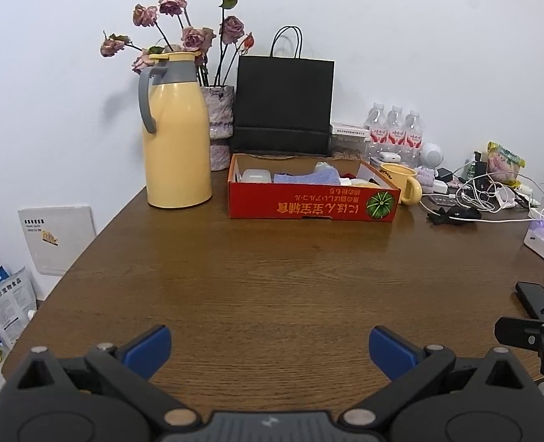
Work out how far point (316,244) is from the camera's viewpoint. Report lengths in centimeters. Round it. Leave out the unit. 48
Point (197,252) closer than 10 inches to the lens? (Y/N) N
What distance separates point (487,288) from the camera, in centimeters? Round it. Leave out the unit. 38
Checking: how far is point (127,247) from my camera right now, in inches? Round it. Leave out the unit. 18
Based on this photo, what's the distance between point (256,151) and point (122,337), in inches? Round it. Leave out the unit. 24
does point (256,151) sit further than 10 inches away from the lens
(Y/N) Y
